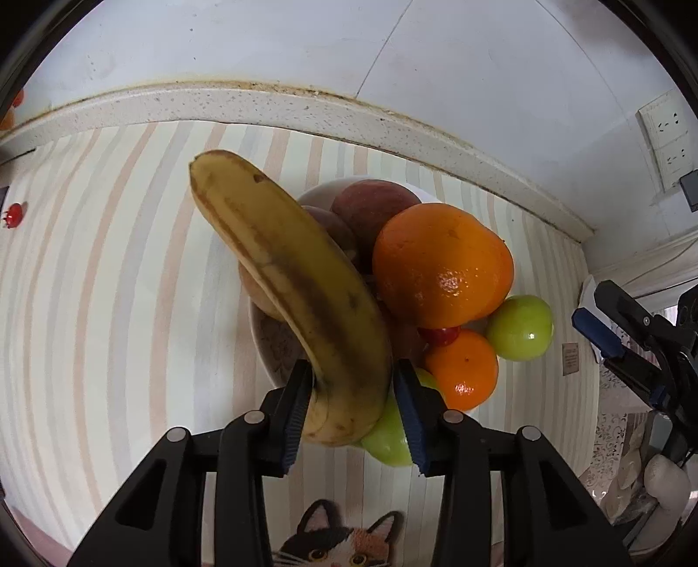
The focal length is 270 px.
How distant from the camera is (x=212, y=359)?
16.2 centimetres

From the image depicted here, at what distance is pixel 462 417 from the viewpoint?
0.239ft

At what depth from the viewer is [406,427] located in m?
0.088

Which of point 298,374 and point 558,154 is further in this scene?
point 558,154

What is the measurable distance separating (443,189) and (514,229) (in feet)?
0.419

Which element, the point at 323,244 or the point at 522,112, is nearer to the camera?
the point at 323,244

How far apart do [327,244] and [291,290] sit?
19 millimetres

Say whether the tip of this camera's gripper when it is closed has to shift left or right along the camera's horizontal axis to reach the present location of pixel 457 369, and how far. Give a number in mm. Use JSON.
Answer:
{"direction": "right", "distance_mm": 71}

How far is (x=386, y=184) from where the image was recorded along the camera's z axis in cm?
15.4

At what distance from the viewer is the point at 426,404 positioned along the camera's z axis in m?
0.084

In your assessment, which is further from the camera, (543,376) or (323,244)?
(543,376)

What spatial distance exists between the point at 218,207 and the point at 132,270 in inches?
5.43

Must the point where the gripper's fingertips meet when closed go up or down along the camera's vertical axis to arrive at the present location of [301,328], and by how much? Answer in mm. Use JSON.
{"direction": "up", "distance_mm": 24}

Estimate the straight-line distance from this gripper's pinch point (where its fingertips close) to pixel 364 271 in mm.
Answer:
51

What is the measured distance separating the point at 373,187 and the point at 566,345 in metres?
0.386

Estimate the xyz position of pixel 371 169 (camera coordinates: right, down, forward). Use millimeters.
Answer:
(21, -127, 246)

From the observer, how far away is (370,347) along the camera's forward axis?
0.096m

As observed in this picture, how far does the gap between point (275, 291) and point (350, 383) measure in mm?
45

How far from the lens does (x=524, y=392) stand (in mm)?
253

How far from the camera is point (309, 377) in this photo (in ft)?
0.348

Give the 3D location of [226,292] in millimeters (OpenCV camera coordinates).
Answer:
(-88, -3, 175)

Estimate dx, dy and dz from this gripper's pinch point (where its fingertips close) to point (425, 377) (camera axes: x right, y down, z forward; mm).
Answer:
(45, 14, 20)

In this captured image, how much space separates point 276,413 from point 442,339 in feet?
0.386

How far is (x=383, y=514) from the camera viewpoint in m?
0.171

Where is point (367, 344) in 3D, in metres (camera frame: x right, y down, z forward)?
(0.006, 0.017, 0.095)

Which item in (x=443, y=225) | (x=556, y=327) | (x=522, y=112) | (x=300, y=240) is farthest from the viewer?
(x=556, y=327)

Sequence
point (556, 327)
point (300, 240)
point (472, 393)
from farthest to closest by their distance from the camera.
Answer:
point (556, 327)
point (472, 393)
point (300, 240)
